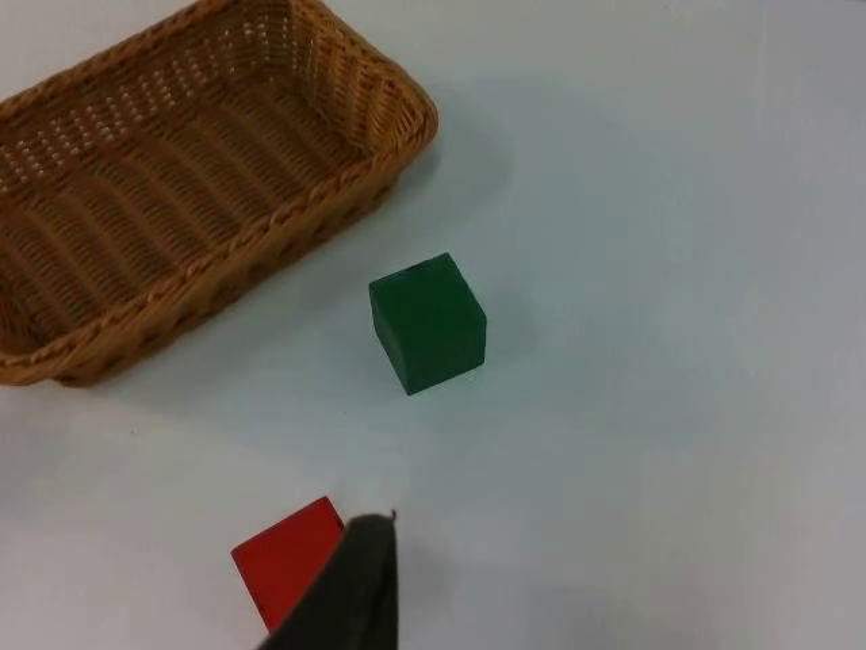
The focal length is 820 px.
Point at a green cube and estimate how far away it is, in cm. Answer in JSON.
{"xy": [429, 322], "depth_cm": 42.5}
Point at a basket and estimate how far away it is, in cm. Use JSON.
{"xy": [191, 176], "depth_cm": 53.3}
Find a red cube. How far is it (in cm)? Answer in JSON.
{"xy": [287, 558], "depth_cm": 36.7}
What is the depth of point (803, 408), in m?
0.448
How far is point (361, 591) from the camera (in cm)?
9.3
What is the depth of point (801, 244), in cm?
50.6
